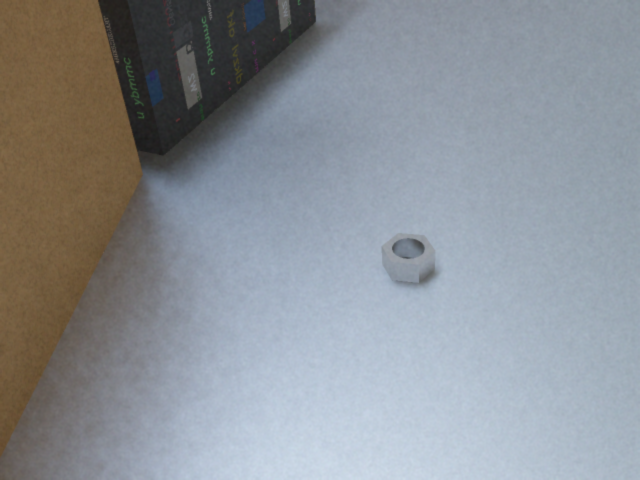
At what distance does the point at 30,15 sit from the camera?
0.566ft

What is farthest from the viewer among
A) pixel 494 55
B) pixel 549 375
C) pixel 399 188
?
pixel 494 55

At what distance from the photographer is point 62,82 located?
189 mm

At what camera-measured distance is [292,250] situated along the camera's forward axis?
0.210 meters

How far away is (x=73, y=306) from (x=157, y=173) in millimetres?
68

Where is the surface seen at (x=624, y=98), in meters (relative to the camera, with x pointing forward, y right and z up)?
(0.268, 0.114, 0.053)

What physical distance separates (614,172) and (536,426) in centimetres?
10.8

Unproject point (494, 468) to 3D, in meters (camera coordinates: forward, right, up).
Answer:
(0.149, 0.036, -0.047)

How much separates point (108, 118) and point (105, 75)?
0.013 meters

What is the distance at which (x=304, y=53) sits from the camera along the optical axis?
12.55 inches

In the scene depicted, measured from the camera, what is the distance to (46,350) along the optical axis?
0.180 m

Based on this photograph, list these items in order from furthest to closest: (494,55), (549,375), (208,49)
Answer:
1. (494,55)
2. (208,49)
3. (549,375)

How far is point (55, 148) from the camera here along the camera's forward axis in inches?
7.29

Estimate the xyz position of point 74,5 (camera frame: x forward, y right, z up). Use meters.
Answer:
(0.196, -0.067, 0.064)

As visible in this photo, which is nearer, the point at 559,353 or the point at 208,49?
the point at 559,353

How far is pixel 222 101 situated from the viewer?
28.4 cm

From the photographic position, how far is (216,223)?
223 millimetres

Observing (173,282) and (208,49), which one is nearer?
(173,282)

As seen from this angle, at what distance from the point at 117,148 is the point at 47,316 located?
0.066 meters

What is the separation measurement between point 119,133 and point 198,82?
0.049 m

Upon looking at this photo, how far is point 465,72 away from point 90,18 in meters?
0.153

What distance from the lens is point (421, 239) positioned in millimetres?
199

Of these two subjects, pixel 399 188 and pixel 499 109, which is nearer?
pixel 399 188
